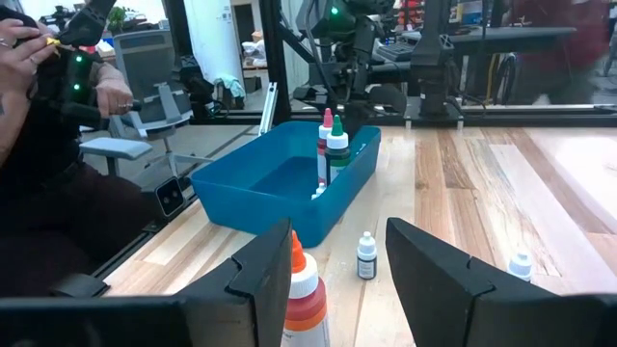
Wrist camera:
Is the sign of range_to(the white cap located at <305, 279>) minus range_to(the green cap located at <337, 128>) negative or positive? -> negative
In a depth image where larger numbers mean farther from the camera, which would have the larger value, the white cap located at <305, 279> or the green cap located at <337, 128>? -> the green cap
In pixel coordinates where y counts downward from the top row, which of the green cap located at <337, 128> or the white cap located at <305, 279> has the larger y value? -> the white cap
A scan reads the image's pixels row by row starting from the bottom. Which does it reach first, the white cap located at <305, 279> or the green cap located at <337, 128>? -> the white cap
